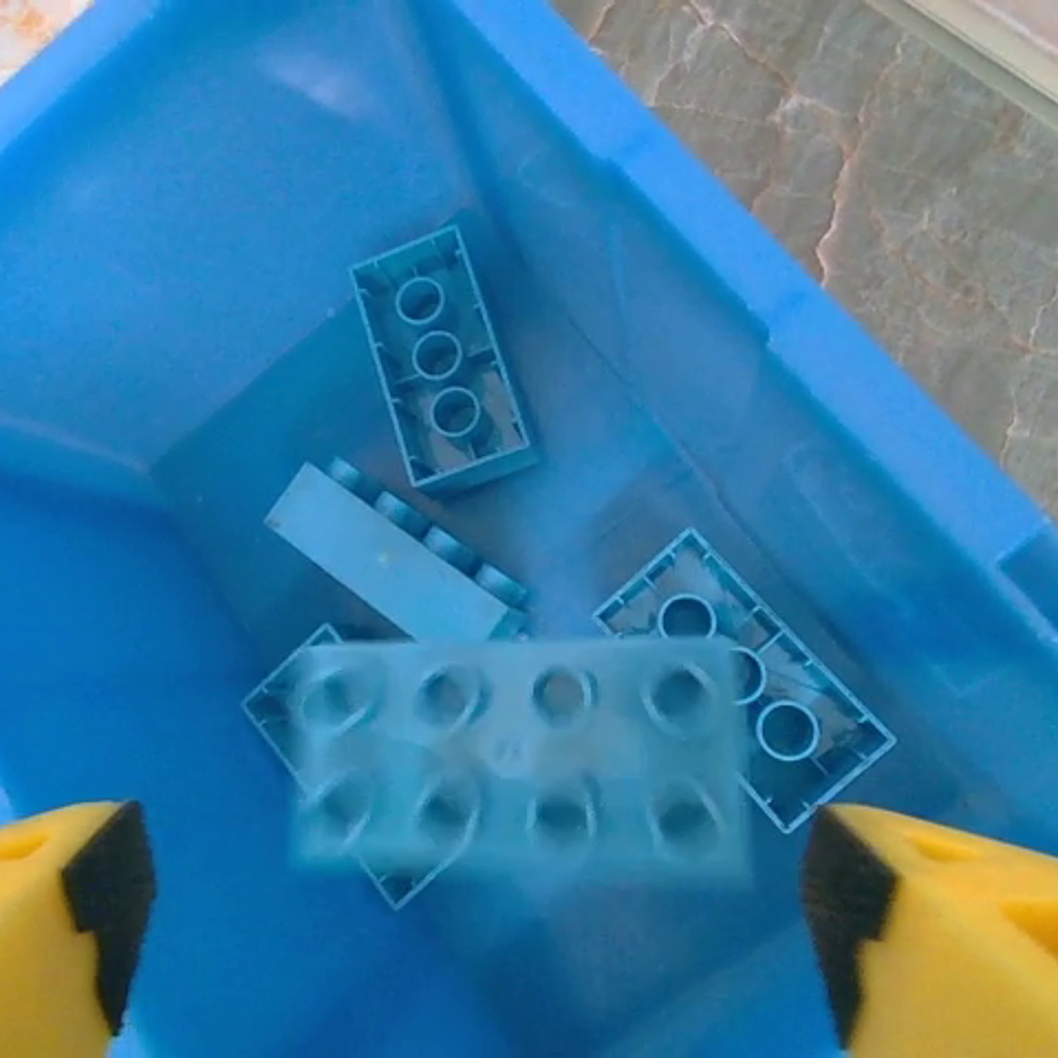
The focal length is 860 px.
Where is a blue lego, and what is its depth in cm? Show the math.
Location: (814, 737)
Opposite edges: (641, 572), (842, 788)
Span in pixels = sqrt((842 - 641)^2 + (788 - 572)^2) = 295 px
Physical span ≈ 6.4 cm
Distance = focal length * physical span / span in pixels = 860 * 6.4 / 295 = 18.7 cm
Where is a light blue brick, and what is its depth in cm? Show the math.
Location: (355, 530)
Opposite edges: (370, 605), (429, 523)
Span in pixels = sqrt((429 - 370)^2 + (605 - 523)^2) = 101 px
Physical span ≈ 2.5 cm
Distance = focal length * physical span / span in pixels = 860 * 2.5 / 101 = 21.3 cm
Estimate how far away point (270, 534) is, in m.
0.25
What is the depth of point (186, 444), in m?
0.26
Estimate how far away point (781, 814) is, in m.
0.19
